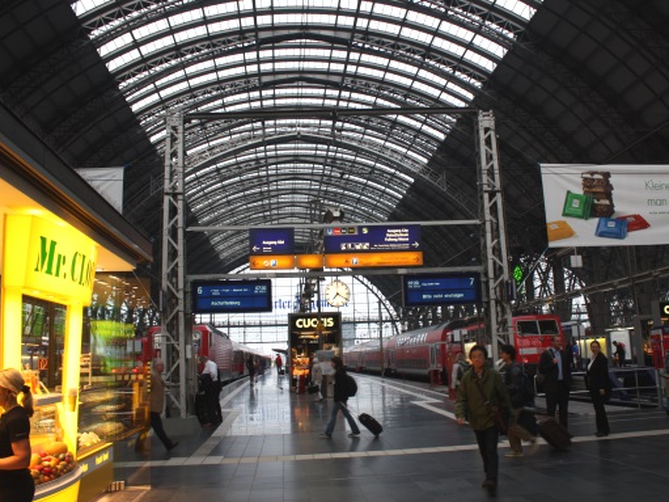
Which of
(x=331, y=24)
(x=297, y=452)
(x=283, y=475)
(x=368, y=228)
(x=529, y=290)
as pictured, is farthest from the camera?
(x=529, y=290)

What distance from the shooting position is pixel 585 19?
83.9 ft

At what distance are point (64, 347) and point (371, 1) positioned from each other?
23.4 metres

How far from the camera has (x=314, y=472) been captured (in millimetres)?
9220

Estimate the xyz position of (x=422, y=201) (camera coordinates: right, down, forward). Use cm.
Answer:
(672, -381, 5026)

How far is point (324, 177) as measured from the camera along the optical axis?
5366 cm

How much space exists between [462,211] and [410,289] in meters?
30.3

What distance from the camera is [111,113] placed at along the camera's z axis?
31.0 m

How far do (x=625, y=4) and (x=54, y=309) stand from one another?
2283 cm

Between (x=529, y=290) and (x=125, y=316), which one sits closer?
(x=125, y=316)

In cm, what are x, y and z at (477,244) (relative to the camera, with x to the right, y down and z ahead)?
(1052, -48, 4826)

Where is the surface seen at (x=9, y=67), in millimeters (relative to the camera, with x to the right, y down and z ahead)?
(-12070, -6818, 24782)

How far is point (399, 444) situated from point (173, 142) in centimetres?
931

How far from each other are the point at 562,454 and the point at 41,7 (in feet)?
73.8

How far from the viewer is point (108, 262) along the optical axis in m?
10.0

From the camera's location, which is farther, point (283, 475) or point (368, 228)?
point (368, 228)

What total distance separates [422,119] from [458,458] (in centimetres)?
3077

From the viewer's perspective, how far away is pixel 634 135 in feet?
93.9

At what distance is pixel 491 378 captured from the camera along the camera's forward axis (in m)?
7.70

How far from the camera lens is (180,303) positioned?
608 inches

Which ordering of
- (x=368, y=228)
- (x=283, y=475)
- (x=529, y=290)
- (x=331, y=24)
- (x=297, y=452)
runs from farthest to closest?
1. (x=529, y=290)
2. (x=331, y=24)
3. (x=368, y=228)
4. (x=297, y=452)
5. (x=283, y=475)

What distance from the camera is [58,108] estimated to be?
28969 millimetres
